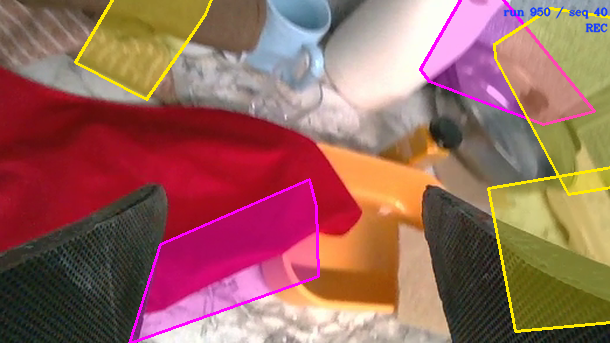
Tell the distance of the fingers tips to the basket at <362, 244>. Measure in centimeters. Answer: about 40.0 centimeters
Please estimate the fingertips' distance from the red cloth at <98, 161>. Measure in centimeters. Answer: about 27.9 centimeters
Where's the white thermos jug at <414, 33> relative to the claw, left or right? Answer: right
